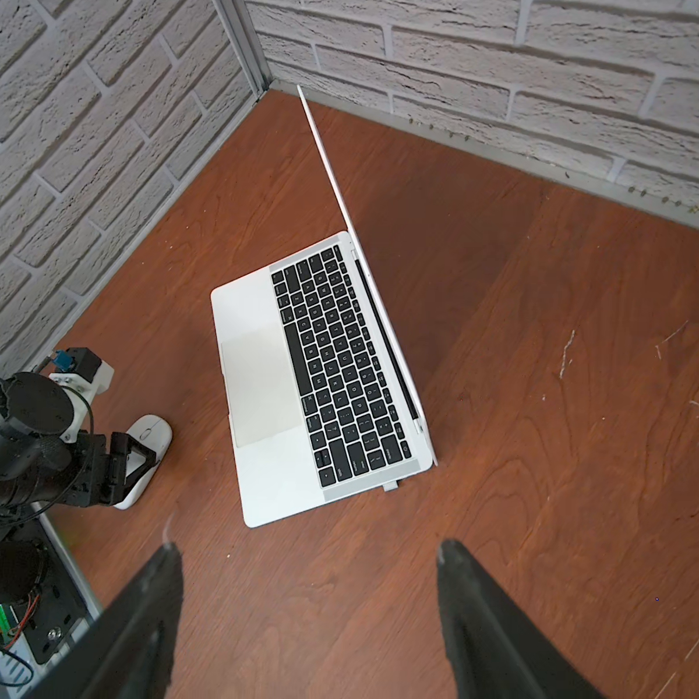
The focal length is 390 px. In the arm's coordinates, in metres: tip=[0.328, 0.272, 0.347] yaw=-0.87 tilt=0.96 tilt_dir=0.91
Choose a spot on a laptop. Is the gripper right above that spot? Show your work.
Laptop: pixel (327, 418)
Going straight down, the gripper lands at: (416, 558)
Error right in the picture ≈ -0.087 m
Error up in the picture ≈ 0.135 m
Picture right, in the arm's axes = (cos(yaw), sin(yaw)) = (cos(-0.87), sin(-0.87)) = (0.645, -0.764)
Picture up, in the arm's axes = (-sin(yaw), cos(yaw)) = (0.764, 0.645)
Move = error right × picture right + error up × picture up = -0.087 × (0.645, -0.764) + 0.135 × (0.764, 0.645) = (0.047, 0.154) m
New position = tip + move = (0.328, 0.272) + (0.047, 0.154) = (0.375, 0.426) m
Distance to move = √(0.047² + 0.154²) = 0.161 m
Lined up (within 0.02 m)? 0.161 ≥ 0.02, so no
